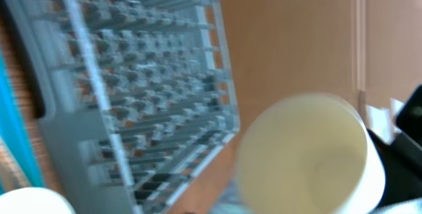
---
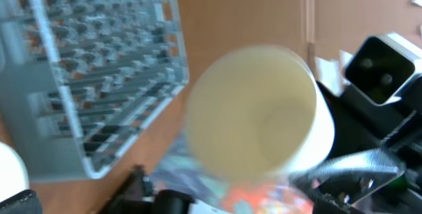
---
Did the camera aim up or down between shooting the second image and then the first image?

up

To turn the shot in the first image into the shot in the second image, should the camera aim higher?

no

